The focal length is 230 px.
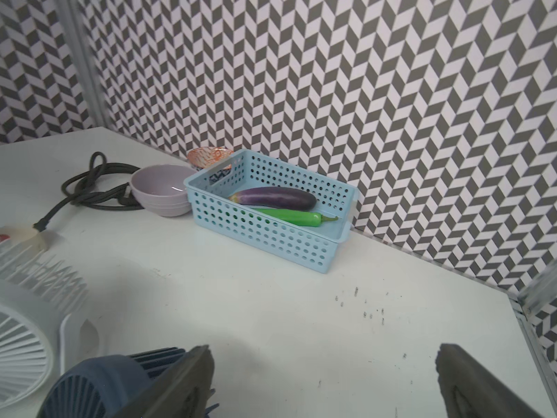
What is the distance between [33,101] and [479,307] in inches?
43.24

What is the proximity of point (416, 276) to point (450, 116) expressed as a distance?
0.288 meters

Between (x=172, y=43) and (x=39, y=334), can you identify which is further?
(x=172, y=43)

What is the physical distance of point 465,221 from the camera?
0.431 meters

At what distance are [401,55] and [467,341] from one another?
1.501ft

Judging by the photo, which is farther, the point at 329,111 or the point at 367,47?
the point at 329,111

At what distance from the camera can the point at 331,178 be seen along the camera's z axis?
1.713 feet

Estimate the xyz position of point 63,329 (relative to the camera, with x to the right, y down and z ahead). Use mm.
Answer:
(-177, 94, 216)

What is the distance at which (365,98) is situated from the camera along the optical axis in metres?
0.429

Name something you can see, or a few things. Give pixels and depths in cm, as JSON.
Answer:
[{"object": "navy fan", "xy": [105, 384], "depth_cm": 14.6}]

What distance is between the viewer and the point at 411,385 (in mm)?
288

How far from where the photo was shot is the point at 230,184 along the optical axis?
0.550 metres

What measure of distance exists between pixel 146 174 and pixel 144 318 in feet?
0.888

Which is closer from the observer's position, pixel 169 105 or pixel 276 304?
pixel 276 304

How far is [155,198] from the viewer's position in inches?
16.76

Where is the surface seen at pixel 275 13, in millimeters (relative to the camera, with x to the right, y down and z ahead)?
(-1, -334, 443)

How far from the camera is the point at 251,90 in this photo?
1.730ft

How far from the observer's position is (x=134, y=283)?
35.9 centimetres
